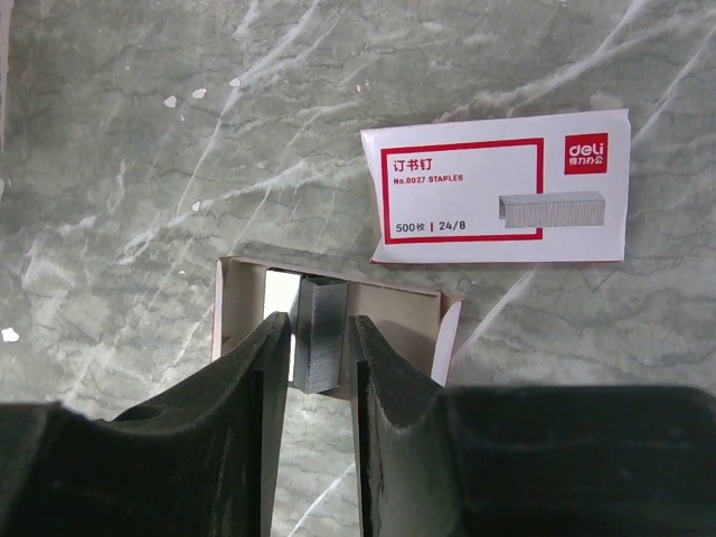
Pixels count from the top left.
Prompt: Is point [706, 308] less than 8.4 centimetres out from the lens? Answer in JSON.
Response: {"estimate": false}

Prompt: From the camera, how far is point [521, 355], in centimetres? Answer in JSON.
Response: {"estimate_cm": 15.1}

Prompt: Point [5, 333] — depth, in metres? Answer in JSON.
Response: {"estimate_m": 0.194}

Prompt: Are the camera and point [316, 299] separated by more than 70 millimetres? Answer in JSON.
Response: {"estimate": true}

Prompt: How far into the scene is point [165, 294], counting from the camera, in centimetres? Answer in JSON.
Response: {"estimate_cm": 17.3}

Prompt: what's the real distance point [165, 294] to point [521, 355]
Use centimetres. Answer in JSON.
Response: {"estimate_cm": 12.4}

